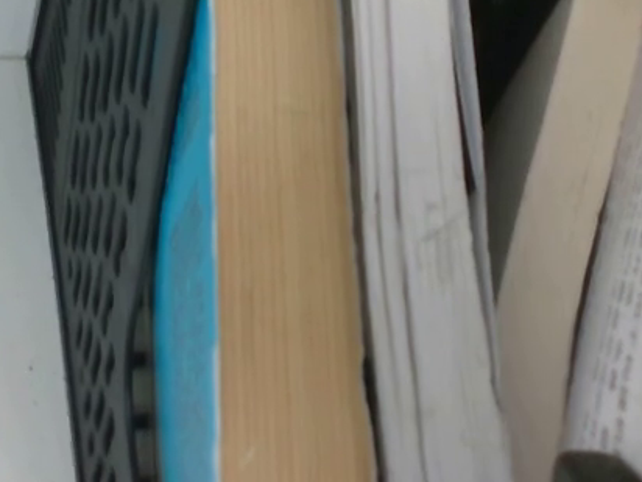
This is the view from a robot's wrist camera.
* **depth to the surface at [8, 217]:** 392 mm.
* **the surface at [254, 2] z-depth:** 136 mm.
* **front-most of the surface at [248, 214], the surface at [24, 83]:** The surface at [248, 214].
